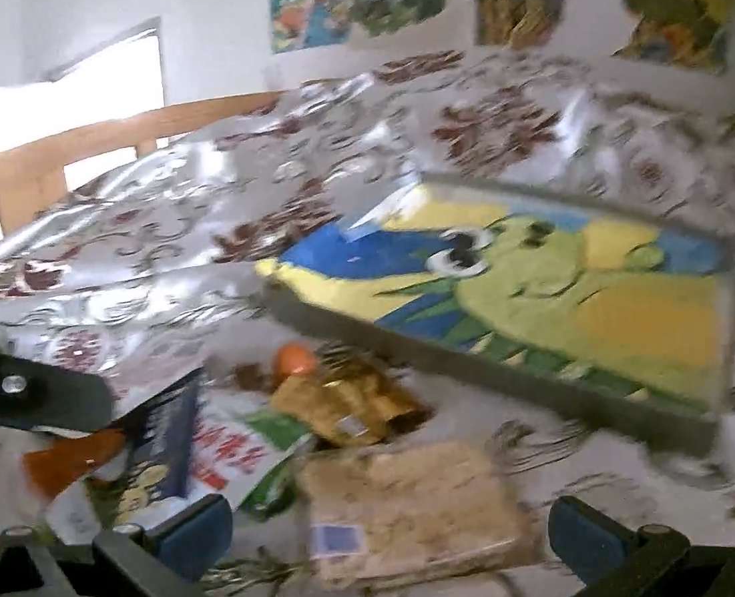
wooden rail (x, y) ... (x=50, y=157)
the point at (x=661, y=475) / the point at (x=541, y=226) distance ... 30.7 cm
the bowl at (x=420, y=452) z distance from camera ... no bowl in view
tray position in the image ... (x=518, y=383)
